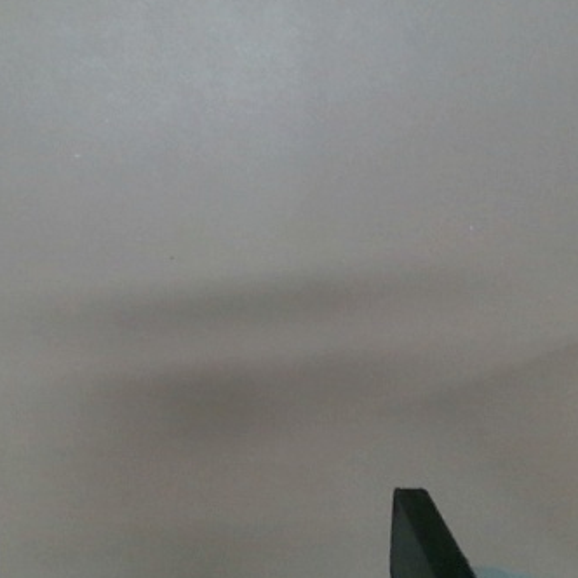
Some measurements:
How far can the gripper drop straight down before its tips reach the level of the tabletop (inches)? About 14.6 in
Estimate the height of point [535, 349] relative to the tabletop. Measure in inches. About 0.0 in
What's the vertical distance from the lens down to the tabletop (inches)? About 20.7 in
